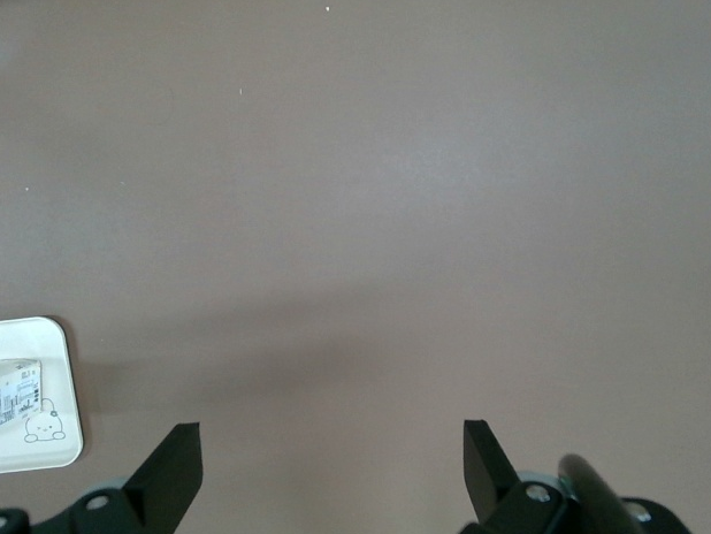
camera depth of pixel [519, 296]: 601 millimetres
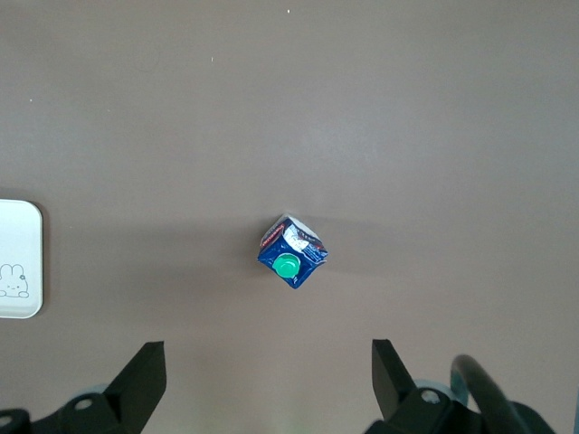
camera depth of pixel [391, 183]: 639 millimetres
